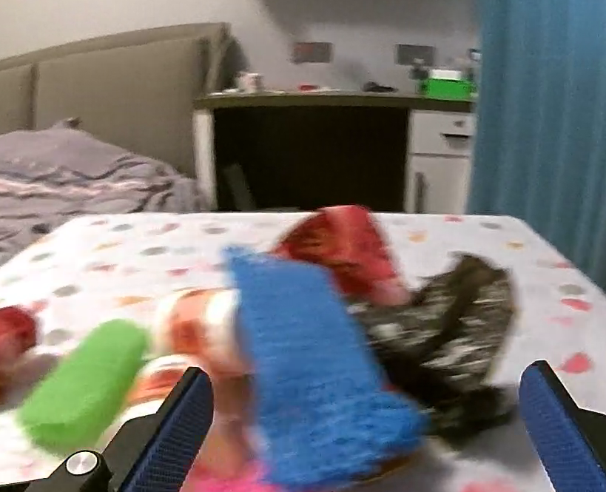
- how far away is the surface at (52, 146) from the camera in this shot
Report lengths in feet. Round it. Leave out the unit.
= 5
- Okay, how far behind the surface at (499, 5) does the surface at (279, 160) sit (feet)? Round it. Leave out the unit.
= 2
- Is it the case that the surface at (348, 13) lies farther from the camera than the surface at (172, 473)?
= Yes
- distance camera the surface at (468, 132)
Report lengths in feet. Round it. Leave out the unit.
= 5
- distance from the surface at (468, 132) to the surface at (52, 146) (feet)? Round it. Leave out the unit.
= 5
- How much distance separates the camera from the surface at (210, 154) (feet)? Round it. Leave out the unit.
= 5
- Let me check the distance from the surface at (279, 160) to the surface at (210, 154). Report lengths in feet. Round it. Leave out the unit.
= 1
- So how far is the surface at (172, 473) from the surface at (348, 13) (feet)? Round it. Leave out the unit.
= 7
